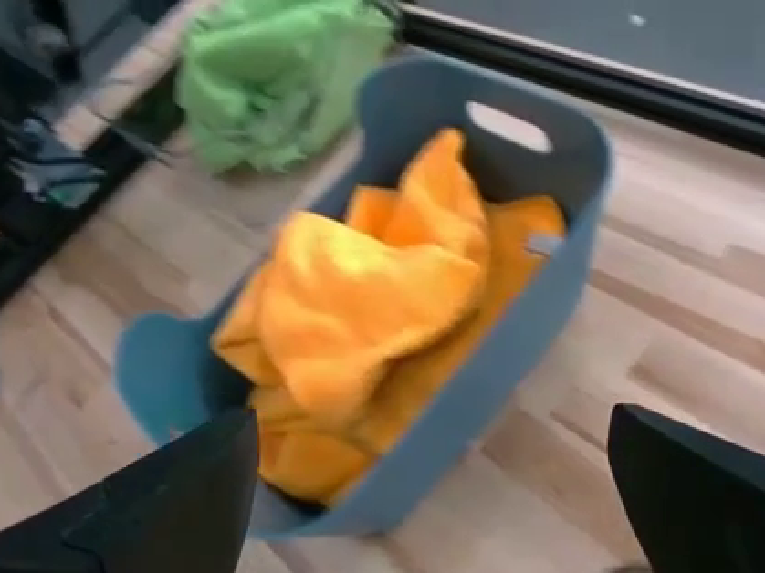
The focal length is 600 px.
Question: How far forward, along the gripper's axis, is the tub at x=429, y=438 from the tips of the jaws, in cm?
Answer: 15.8 cm

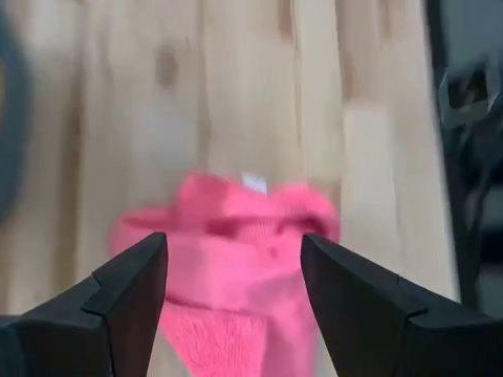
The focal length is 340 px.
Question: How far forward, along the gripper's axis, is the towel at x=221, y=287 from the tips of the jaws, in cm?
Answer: 8.7 cm

